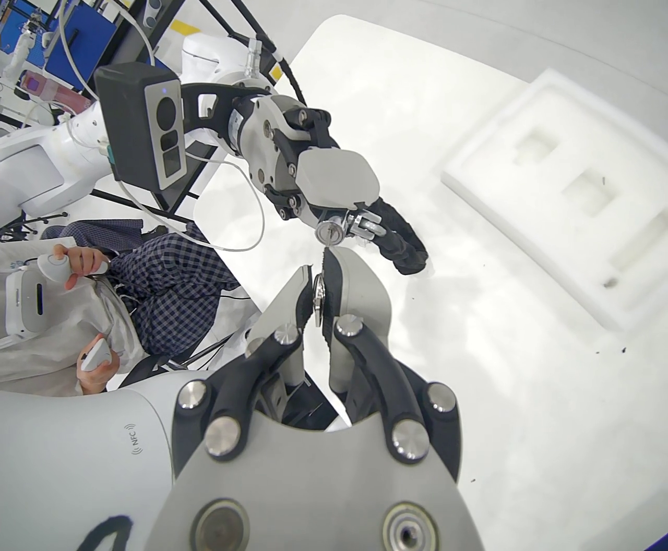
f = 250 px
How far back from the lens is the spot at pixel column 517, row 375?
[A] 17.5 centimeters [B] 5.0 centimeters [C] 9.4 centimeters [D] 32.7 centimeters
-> [D] 32.7 centimeters
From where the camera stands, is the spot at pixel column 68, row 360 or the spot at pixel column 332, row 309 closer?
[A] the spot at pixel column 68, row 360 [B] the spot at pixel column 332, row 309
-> [B] the spot at pixel column 332, row 309
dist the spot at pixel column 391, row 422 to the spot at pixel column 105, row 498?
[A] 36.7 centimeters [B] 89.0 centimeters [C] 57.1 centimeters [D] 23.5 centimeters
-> [A] 36.7 centimeters
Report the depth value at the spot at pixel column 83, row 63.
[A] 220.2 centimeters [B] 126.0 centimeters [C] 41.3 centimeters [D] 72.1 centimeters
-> [B] 126.0 centimeters
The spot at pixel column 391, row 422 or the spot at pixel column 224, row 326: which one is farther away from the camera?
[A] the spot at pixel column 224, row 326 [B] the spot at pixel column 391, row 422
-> [A] the spot at pixel column 224, row 326
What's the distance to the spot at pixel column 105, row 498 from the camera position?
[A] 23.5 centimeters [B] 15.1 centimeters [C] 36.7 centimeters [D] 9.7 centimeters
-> [A] 23.5 centimeters
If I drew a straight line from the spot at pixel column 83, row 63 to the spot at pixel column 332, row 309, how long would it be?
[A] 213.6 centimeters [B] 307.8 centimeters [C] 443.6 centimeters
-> [A] 213.6 centimeters
